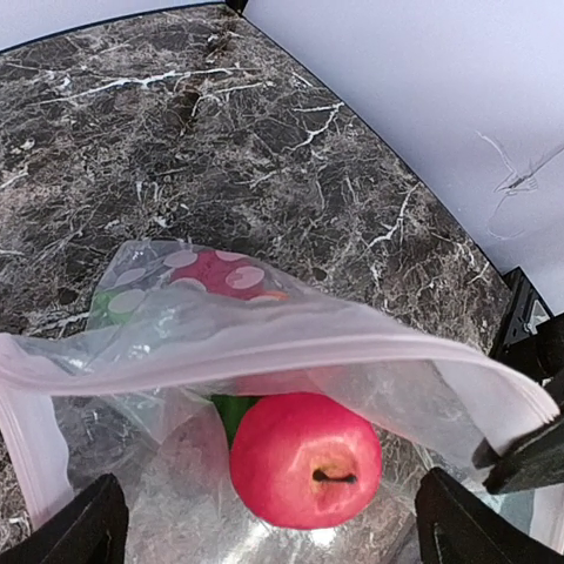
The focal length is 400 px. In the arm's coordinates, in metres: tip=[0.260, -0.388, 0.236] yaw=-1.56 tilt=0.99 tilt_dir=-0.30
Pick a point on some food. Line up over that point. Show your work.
Food: pixel (306, 455)
Where the gripper would land: (150, 485)
Error right in the image ~ 0.045 m
Error up in the image ~ 0.017 m
Image right, in the arm's axes = (cos(yaw), sin(yaw)) = (cos(-1.56), sin(-1.56)) = (0.011, -1.000)
Image up, in the arm's axes = (-sin(yaw), cos(yaw)) = (1.000, 0.011)
Move = error right * image right + error up * image up = 0.045 * (0.011, -1.000) + 0.017 * (1.000, 0.011) = (0.017, -0.045) m
Goal = tip + move = (0.260, -0.388) + (0.017, -0.045) = (0.277, -0.433) m
Length of the move = sqrt(0.017**2 + (-0.045)**2) = 0.048 m
Lined up already (within 0.02 m)? 0.048 >= 0.02, so no
